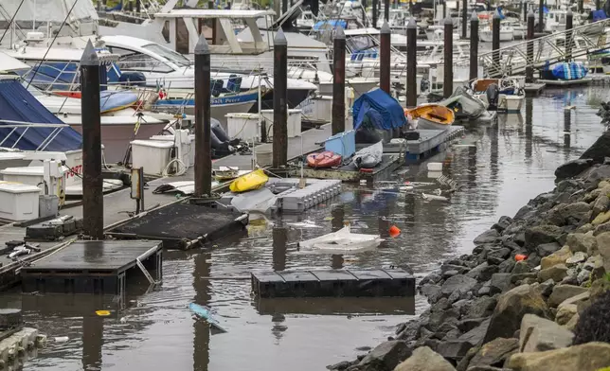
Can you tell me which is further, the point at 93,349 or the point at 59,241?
the point at 59,241

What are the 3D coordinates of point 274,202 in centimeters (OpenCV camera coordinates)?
(-53, 29, 2281)

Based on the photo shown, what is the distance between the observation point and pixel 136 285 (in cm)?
1705

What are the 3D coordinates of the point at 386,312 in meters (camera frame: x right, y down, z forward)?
(0.99, 1.53, 15.80)

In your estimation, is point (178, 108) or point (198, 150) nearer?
point (198, 150)

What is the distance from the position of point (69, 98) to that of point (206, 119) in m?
8.29

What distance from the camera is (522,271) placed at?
1484 cm

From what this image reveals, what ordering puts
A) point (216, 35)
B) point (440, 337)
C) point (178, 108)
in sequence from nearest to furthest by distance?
point (440, 337) → point (178, 108) → point (216, 35)

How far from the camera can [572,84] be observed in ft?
172

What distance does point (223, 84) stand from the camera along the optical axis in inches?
1401

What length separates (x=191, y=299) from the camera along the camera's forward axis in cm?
1641

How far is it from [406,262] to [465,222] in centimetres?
349

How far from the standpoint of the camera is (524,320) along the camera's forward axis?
10961 millimetres

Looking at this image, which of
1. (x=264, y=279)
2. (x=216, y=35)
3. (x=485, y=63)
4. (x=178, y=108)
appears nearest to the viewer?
(x=264, y=279)

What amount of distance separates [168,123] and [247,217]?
8322mm

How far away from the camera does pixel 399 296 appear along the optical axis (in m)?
16.5

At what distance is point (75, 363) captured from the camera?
13.6 meters

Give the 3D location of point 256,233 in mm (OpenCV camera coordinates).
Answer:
(-775, 760, 20859)

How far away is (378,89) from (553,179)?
17.8 ft

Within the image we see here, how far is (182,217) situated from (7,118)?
5.50m

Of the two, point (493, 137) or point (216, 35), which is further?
point (216, 35)

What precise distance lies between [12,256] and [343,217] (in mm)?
7116

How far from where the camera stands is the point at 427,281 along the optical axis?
56.3 feet
